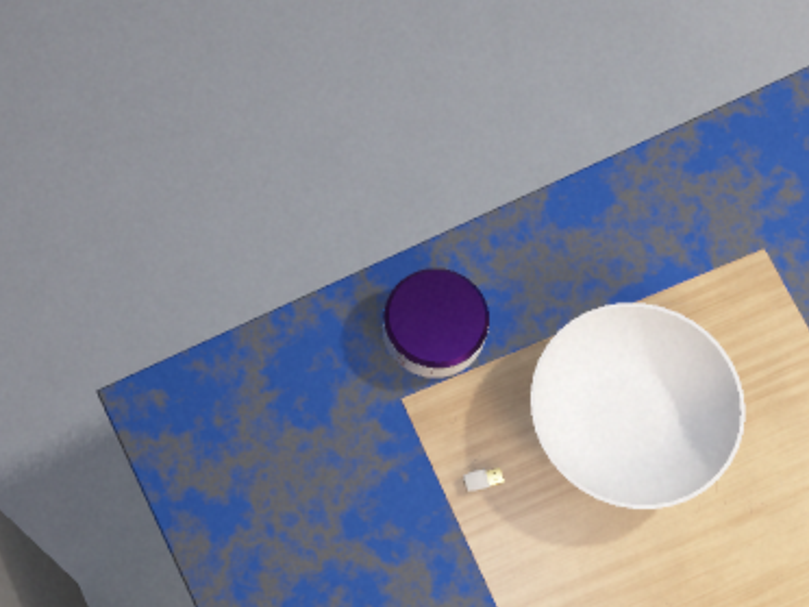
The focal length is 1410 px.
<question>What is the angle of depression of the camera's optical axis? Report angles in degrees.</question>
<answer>70 degrees</answer>
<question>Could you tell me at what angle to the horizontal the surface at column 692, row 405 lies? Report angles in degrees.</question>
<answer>37 degrees</answer>
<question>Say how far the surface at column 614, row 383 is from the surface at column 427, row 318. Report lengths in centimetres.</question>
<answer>16.3cm</answer>
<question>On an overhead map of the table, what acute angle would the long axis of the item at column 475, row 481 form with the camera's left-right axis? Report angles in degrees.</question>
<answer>15 degrees</answer>
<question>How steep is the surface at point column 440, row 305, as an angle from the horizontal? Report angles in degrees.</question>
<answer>0 degrees</answer>
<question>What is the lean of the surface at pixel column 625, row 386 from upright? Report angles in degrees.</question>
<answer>89 degrees</answer>
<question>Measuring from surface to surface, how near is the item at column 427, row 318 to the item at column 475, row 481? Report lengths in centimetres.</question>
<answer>8.2cm</answer>
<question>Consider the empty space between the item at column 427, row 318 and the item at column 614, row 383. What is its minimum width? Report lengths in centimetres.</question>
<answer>4.9cm</answer>
